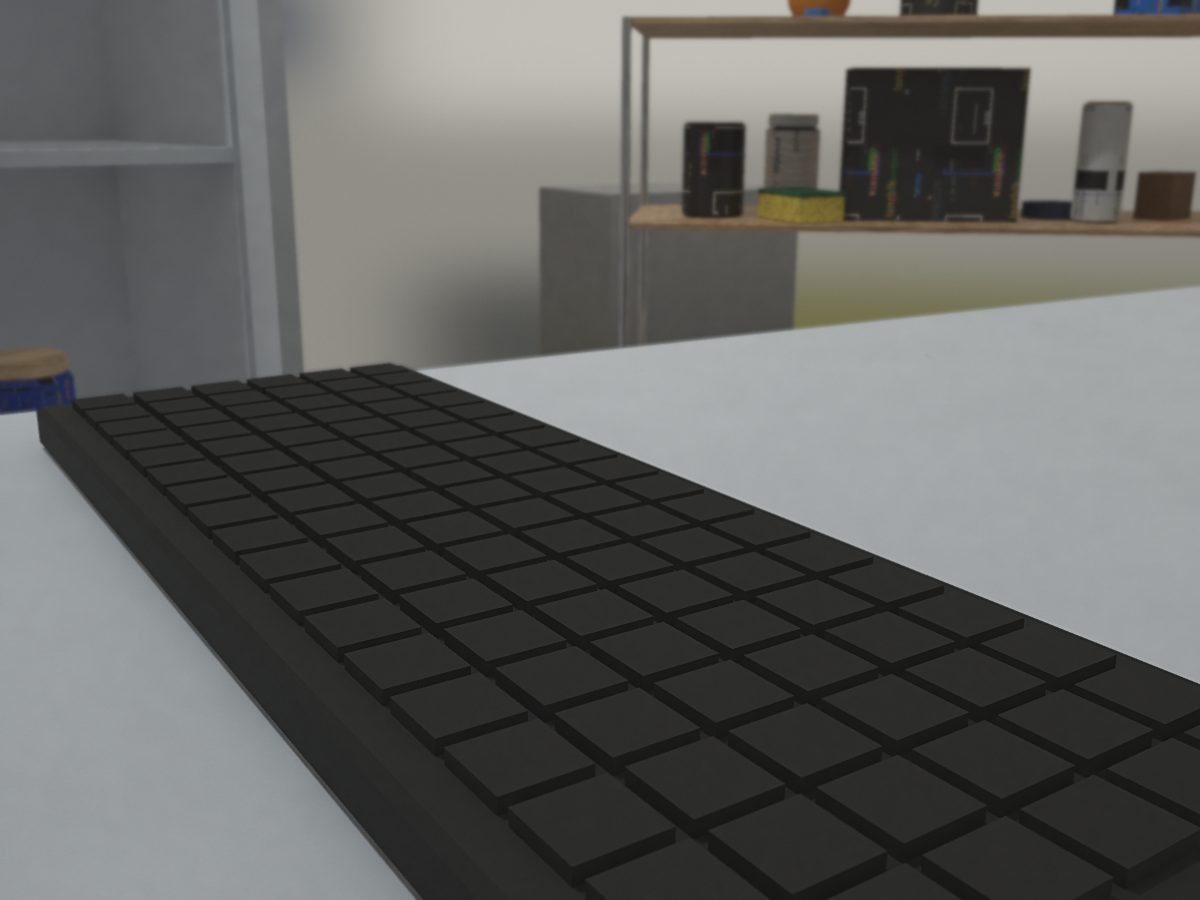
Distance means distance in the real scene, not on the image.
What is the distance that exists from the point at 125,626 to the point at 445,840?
5.08 inches

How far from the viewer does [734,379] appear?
504 mm

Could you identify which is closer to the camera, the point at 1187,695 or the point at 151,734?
the point at 1187,695

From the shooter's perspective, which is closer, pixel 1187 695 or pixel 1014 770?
pixel 1014 770

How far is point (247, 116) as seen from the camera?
3.008ft

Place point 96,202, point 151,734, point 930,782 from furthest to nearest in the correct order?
point 96,202
point 151,734
point 930,782

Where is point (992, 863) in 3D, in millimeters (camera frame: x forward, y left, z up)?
(150, -49, -51)

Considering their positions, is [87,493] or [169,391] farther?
[169,391]

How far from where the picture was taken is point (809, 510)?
1.108 feet

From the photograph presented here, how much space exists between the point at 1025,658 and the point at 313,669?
0.122 metres

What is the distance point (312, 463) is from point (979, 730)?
19.7 centimetres

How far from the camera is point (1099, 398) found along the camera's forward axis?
1.551 ft

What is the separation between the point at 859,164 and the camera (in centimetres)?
138.0

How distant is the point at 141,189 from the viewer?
4.117ft

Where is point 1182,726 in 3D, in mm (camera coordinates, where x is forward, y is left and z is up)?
(188, -90, -43)

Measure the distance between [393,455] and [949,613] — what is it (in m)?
0.161

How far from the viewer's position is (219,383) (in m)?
0.414

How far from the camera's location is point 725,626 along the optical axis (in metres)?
0.220

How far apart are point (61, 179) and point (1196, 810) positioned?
1327 millimetres

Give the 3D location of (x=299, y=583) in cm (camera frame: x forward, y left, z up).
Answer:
(23.9, 5.9, -2.6)

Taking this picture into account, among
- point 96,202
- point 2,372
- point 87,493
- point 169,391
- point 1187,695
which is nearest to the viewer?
point 1187,695

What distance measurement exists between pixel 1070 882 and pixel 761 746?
0.152 ft

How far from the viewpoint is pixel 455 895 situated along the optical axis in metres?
0.157
